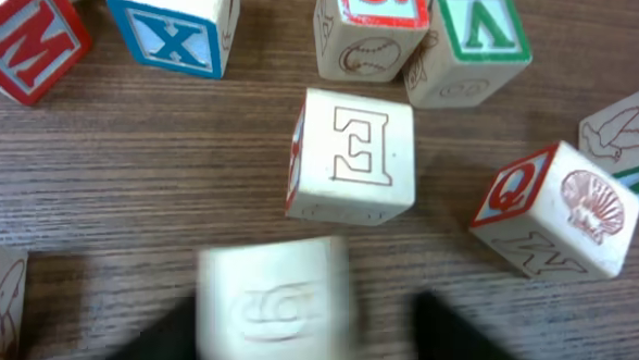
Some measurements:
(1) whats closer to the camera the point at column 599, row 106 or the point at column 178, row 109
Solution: The point at column 178, row 109
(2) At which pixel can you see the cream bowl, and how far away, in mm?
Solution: No cream bowl in view
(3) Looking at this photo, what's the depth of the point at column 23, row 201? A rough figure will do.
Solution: 101mm
